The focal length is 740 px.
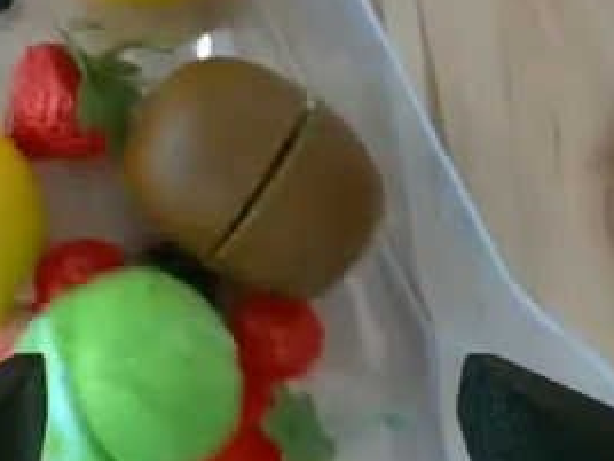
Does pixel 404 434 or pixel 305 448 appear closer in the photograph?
pixel 305 448

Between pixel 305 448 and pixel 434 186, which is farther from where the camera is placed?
pixel 434 186

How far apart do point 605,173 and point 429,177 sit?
5.2 centimetres

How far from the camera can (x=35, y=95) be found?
7.01 inches

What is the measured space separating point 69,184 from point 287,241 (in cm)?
6.9

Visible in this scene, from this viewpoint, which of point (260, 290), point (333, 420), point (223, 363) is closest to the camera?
point (223, 363)

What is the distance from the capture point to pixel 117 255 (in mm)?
191

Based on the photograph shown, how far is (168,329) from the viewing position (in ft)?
0.51

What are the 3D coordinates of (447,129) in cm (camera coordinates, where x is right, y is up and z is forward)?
(4.0, 2.9, 22.4)

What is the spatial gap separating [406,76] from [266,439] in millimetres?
110

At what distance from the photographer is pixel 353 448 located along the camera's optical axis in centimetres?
21.7

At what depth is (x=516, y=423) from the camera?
9.5 centimetres

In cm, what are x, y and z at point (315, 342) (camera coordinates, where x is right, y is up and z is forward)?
(0.1, -2.8, 18.6)

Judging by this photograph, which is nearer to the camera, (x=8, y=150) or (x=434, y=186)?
(x=8, y=150)

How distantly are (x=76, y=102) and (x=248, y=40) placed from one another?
0.06m

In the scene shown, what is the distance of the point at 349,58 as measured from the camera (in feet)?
0.72

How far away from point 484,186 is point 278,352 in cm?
8.4

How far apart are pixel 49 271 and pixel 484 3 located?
0.14m

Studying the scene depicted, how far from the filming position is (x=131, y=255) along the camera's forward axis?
202 mm

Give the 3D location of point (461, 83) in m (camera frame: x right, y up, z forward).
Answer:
(0.044, 0.042, 0.225)

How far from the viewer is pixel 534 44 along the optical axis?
8.99 inches

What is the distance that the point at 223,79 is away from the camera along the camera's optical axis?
6.67 inches

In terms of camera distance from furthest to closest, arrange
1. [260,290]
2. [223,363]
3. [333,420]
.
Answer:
1. [333,420]
2. [260,290]
3. [223,363]
